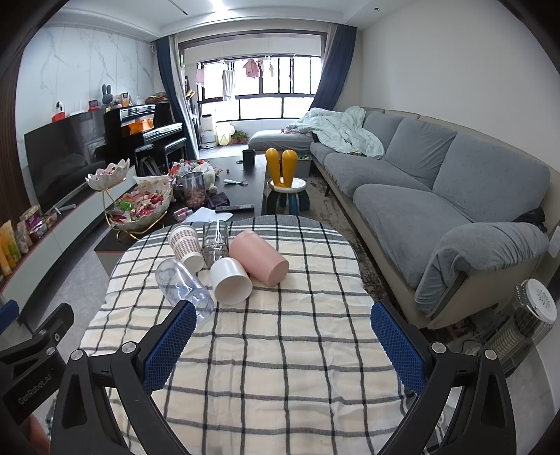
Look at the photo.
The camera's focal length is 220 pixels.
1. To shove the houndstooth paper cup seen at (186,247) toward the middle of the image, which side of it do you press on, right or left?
left
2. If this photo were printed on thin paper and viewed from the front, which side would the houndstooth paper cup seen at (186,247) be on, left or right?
left
